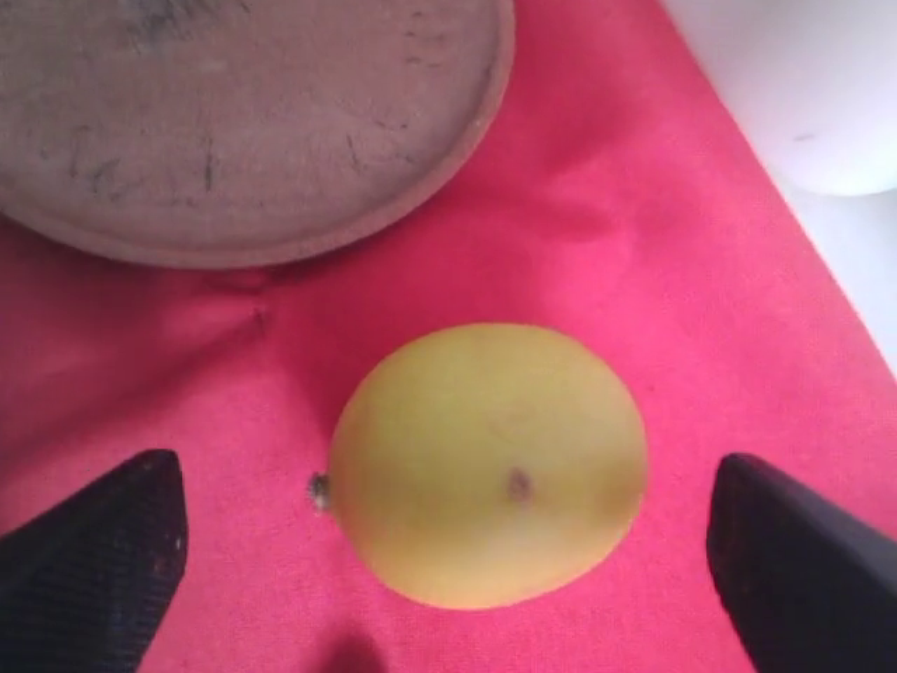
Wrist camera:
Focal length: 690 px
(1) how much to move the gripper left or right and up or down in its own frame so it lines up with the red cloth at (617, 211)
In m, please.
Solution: right: 0.047 m, up: 0.032 m
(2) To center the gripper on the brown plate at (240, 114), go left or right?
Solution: left
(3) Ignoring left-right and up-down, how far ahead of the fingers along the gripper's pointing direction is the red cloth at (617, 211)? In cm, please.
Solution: about 7.9 cm
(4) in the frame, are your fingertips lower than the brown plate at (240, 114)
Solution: yes
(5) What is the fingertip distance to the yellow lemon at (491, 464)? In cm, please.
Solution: about 1.2 cm
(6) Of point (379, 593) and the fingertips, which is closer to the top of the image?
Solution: the fingertips
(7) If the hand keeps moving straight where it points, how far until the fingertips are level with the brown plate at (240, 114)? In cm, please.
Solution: about 7.8 cm
